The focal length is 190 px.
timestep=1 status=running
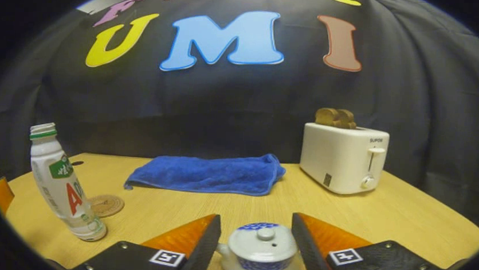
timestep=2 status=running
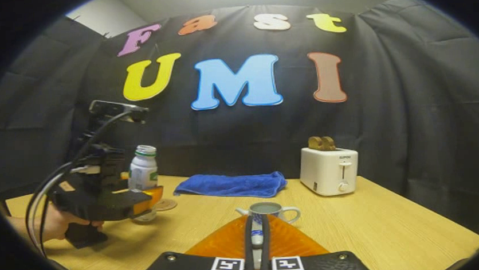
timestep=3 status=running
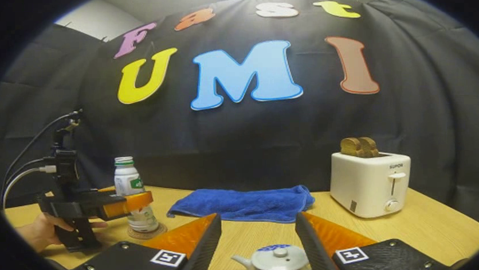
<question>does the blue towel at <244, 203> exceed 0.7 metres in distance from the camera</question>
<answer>nope</answer>
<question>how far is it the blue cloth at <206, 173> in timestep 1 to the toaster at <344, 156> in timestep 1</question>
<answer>Close to 0.271 metres.</answer>
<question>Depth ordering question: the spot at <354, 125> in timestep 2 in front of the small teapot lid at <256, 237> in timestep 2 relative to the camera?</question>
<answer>nope</answer>
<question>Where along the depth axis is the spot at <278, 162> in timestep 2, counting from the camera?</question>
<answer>0.706 metres, roughly.</answer>
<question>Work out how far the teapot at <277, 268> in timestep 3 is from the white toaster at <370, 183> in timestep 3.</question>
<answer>That's roughly 0.251 metres.</answer>
